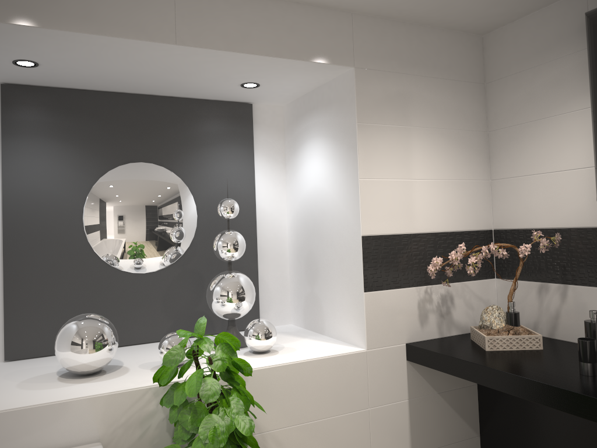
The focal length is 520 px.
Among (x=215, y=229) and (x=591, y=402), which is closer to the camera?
(x=591, y=402)

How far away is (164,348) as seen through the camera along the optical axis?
2.29 meters

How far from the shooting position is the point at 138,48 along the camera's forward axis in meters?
2.20

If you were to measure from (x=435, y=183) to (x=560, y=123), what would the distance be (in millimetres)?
669

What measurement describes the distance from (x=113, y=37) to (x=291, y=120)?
1357 mm

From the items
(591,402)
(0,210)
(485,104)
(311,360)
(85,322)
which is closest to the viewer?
(591,402)

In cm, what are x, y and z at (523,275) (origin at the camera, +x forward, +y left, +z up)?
(277, -121, -37)

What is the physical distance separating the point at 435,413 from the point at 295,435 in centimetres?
81

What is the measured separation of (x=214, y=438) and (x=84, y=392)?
23.5 inches

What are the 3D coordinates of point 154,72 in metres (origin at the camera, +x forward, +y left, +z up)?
(2.55, 0.71, 0.66)

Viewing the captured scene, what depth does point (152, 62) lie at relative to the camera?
94.4 inches

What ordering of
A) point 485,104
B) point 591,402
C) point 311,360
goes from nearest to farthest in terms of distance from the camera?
point 591,402 < point 311,360 < point 485,104

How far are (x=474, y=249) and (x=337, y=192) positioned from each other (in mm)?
752

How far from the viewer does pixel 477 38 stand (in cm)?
298

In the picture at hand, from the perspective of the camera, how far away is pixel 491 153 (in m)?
2.96

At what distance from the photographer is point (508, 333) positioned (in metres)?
2.46

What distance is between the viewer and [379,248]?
2591 mm

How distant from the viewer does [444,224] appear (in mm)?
2791

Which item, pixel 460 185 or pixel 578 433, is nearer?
pixel 578 433

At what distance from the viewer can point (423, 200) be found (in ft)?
8.97

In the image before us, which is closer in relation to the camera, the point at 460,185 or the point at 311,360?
the point at 311,360

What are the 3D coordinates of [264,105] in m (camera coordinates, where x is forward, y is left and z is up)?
(3.28, 0.21, 0.65)

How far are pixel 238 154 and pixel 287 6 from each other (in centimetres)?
101
